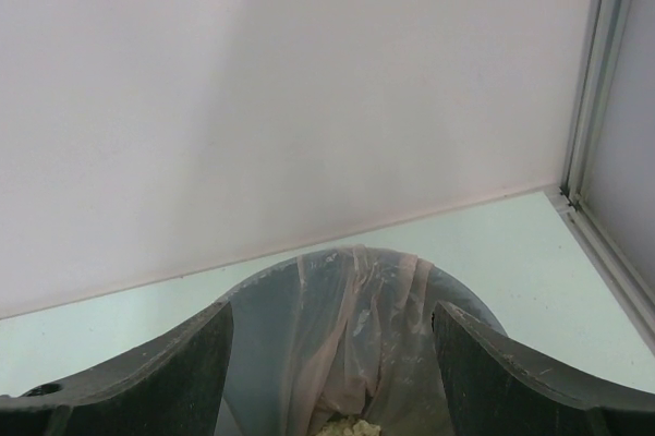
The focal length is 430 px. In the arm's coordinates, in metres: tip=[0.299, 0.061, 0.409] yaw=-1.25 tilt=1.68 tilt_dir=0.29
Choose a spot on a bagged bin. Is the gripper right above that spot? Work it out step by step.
Bagged bin: at (334, 324)
Going straight down, the gripper lands: below the picture
Gap right in the picture: about -0.042 m
Gap up in the picture: about 0.112 m
Picture right, in the arm's axes = (cos(yaw), sin(yaw)) = (cos(-1.25), sin(-1.25)) = (0.315, -0.949)
Picture up, in the arm's axes = (-sin(yaw), cos(yaw)) = (0.949, 0.315)
Move = gap right * picture right + gap up * picture up = -0.042 * (0.315, -0.949) + 0.112 * (0.949, 0.315) = (0.093, 0.075) m
Goal = tip + move = (0.299, 0.061) + (0.093, 0.075) = (0.392, 0.136) m
Distance to move = sqrt(0.093^2 + 0.075^2) = 0.119 m
Lined up (within 0.02 m)? 0.119 >= 0.02, so no
